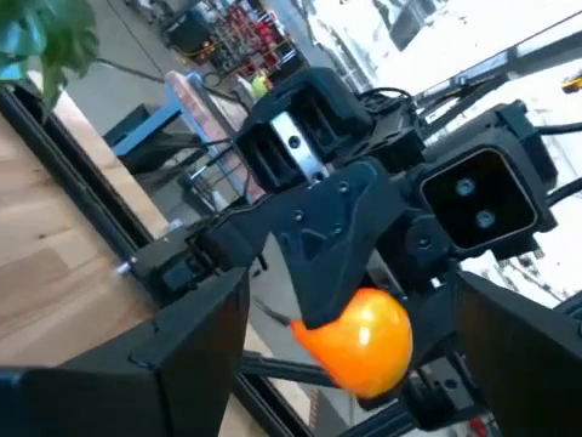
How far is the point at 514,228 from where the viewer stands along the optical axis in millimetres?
178

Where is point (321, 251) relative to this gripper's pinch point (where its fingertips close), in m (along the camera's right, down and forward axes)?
(-0.004, -0.007, 0.041)

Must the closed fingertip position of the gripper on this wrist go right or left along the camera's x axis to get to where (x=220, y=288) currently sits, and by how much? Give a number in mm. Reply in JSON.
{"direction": "left", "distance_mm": 32}

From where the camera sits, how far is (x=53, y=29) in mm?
330

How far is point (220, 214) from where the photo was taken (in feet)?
1.84

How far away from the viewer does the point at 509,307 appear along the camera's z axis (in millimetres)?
77

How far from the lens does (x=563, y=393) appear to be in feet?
0.20

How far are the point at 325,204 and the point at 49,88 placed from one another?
31.7 centimetres

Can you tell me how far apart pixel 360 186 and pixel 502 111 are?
0.12 meters

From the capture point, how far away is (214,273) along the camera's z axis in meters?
0.57

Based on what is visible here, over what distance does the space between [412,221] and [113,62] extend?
4.02 meters

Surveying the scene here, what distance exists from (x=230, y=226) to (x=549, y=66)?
2.26m

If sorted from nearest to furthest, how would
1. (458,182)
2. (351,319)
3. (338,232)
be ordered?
(351,319) < (338,232) < (458,182)

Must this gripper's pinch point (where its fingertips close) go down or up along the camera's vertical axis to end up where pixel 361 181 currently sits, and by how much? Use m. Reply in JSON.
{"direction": "up", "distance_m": 0.036}

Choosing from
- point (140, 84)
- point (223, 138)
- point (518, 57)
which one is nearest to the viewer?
point (223, 138)

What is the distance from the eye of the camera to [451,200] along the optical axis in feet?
0.62

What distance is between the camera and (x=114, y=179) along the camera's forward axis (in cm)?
66.3

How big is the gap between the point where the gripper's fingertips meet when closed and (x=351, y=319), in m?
0.01

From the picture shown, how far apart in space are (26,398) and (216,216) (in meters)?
0.53

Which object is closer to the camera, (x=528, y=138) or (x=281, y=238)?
(x=281, y=238)

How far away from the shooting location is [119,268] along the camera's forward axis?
1.765 feet

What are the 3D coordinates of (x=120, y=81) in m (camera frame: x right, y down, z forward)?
(-1.463, -1.175, 3.452)

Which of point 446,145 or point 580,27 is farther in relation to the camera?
point 580,27

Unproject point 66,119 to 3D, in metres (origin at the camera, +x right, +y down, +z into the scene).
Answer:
(-0.358, -0.158, 0.643)

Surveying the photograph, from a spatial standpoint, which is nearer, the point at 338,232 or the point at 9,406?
the point at 9,406

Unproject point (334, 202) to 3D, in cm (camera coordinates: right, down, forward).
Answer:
(1.9, -0.7, 17.2)

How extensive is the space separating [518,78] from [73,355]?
2.73 m
